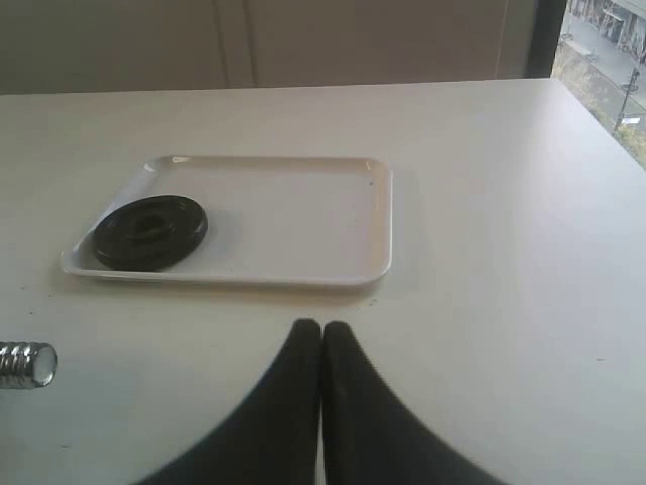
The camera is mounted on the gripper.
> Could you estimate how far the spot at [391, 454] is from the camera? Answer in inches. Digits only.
2.6
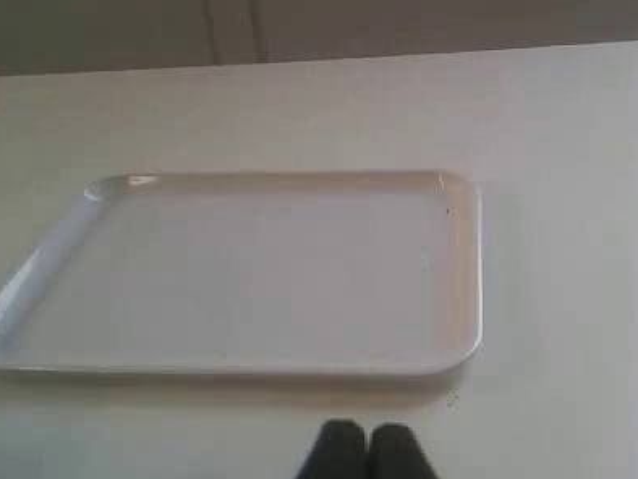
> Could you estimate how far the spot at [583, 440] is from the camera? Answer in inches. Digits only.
13.0
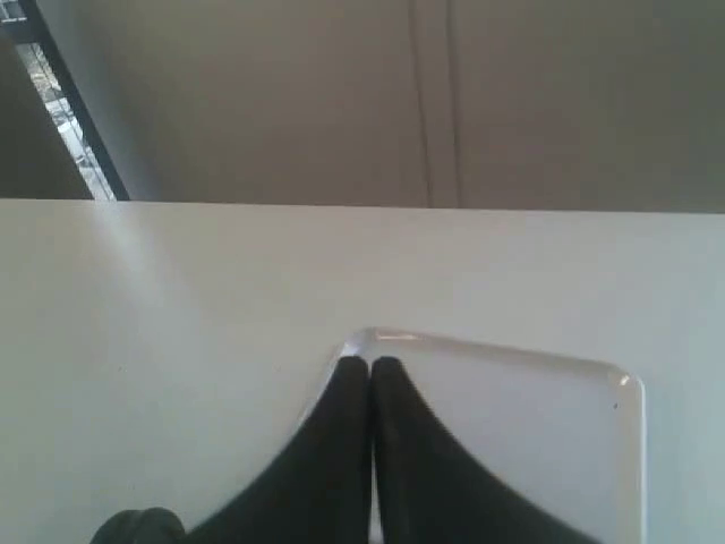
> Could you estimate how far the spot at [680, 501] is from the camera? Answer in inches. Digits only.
15.3
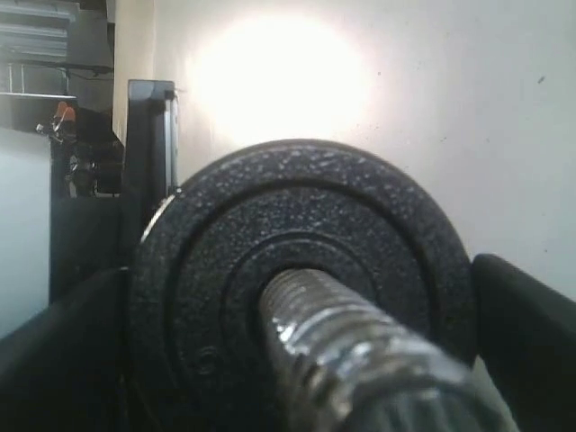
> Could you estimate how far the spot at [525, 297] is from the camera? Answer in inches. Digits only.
3.2
